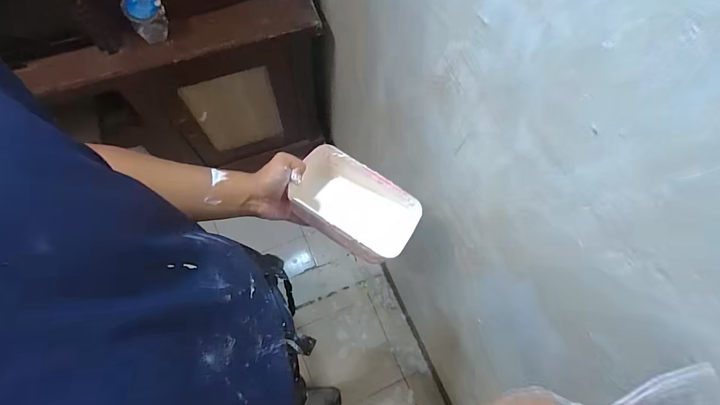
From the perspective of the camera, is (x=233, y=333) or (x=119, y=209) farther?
(x=233, y=333)

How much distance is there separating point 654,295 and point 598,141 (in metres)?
0.144

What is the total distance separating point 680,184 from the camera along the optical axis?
10.26 inches

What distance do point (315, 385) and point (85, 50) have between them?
1.114 metres

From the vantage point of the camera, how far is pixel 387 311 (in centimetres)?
126.1

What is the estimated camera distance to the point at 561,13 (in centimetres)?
29.7

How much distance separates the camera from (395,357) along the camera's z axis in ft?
3.948

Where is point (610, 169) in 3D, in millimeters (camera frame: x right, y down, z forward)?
(216, -28, 309)

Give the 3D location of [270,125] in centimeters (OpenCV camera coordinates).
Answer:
(-26.7, -22.7, 104.3)

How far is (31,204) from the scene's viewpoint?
0.186 meters

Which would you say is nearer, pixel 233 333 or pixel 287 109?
pixel 233 333

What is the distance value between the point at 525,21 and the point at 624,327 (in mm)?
308

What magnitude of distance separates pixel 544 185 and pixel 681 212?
130mm

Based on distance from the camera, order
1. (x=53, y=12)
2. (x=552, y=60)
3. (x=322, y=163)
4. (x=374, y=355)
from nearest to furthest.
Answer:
(x=552, y=60) < (x=322, y=163) < (x=53, y=12) < (x=374, y=355)

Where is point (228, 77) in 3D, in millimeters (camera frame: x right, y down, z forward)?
(-343, -325, 913)

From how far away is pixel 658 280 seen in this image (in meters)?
0.307

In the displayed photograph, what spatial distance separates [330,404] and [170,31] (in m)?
1.142

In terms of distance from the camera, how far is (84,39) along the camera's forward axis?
0.738 meters

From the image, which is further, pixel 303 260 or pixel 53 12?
pixel 303 260

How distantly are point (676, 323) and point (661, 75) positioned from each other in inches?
8.13

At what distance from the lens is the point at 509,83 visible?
0.378 meters

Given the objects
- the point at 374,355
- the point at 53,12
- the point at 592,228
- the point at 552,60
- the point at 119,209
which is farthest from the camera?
the point at 374,355

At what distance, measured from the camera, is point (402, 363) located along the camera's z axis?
1.200 metres
